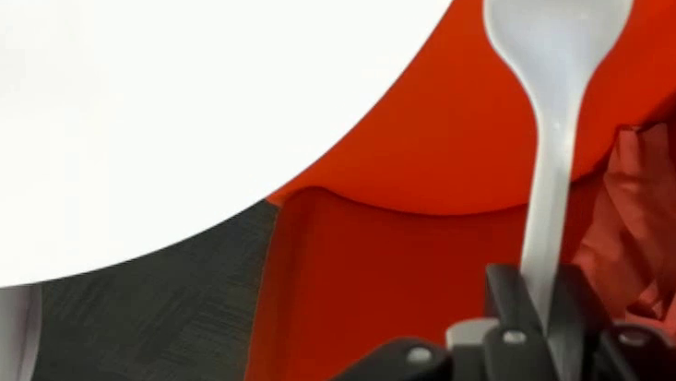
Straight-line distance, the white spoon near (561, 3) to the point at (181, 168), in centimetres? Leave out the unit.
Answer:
40.5
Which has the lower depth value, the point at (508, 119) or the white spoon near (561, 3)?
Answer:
white spoon near (561, 3)
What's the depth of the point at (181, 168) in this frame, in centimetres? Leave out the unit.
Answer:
53.8
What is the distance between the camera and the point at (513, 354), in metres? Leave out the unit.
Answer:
0.119
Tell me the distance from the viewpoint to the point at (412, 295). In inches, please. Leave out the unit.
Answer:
35.9
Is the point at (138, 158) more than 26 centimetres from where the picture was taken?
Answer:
Yep.
